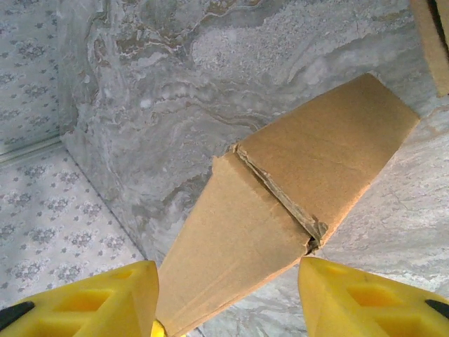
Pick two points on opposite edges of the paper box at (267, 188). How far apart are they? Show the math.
Actual size: about 4.8 cm
Edge pixels: (238, 142), (309, 252)
Size in the image = sqrt((309 - 238)^2 + (252 - 142)^2) = 131 px
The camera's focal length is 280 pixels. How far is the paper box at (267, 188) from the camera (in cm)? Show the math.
Distance from the camera = focal length * actual size / size in the image = 280 * 4.8 / 131 = 10.3 cm
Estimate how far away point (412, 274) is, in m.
0.253
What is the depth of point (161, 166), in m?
0.470
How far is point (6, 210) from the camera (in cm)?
67.7
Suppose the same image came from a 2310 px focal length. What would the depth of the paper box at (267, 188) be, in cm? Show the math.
Distance from the camera = focal length * actual size / size in the image = 2310 * 4.8 / 131 = 84.6 cm
